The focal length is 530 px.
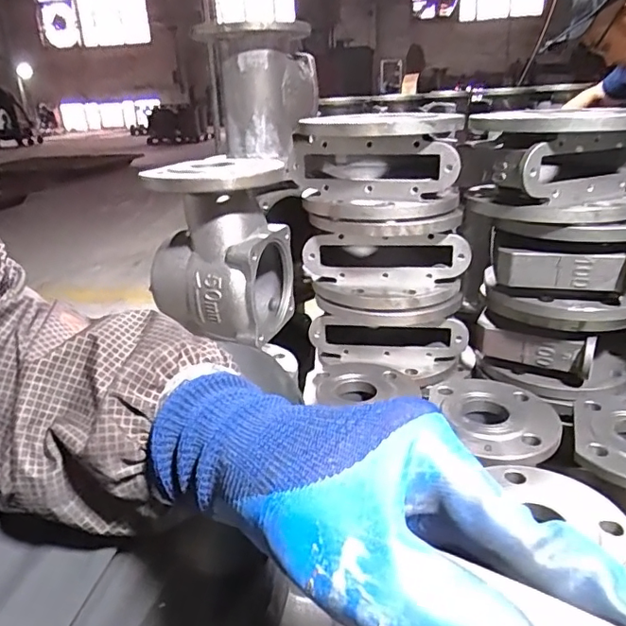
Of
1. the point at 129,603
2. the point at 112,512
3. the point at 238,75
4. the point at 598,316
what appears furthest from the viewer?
the point at 238,75

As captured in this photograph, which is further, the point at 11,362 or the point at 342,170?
the point at 342,170

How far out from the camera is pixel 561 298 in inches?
25.75

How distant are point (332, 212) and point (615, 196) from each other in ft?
1.12

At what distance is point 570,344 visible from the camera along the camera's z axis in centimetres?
67.5

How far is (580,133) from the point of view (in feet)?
1.79

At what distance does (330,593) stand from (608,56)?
158.4 cm

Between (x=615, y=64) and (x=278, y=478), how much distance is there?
62.21 inches

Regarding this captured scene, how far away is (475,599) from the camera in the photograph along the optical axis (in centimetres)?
14.1

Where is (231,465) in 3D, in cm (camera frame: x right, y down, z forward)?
(-2.9, 5.5, 19.0)

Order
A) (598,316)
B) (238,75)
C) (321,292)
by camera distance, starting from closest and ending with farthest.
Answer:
(598,316) < (321,292) < (238,75)

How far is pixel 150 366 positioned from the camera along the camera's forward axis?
0.23m

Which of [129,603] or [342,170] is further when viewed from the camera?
[342,170]

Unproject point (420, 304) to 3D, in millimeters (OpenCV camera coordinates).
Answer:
(141, -12, 694)

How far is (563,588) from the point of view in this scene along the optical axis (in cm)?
15.3

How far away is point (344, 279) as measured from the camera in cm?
74.0

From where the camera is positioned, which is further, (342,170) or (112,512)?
(342,170)

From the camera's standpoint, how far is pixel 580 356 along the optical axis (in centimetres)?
67.7

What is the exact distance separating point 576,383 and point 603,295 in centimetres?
12.8

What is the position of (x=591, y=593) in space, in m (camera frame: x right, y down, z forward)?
(0.079, 0.080, 0.150)

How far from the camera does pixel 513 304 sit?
2.223 ft

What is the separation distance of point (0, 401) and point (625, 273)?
0.63 m

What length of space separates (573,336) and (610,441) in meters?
0.16
